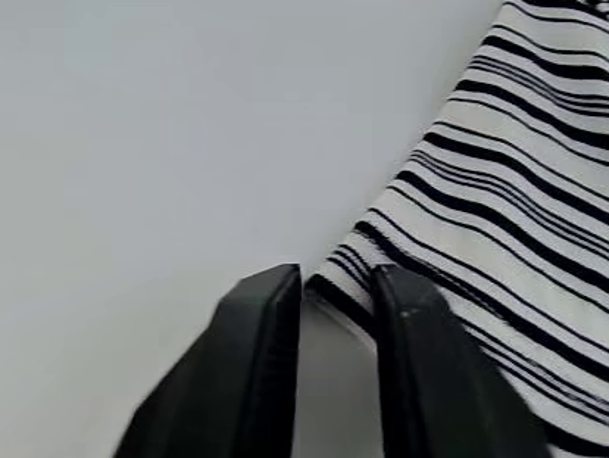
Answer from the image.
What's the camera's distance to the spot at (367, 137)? It's 13 cm away.
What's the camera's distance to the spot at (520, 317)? It's 10 cm away.
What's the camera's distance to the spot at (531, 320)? It's 10 cm away.
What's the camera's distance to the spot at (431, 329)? It's 7 cm away.
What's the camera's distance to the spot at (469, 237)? It's 11 cm away.
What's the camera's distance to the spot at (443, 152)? It's 12 cm away.
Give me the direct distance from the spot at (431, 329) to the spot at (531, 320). Straight line: 4 cm.
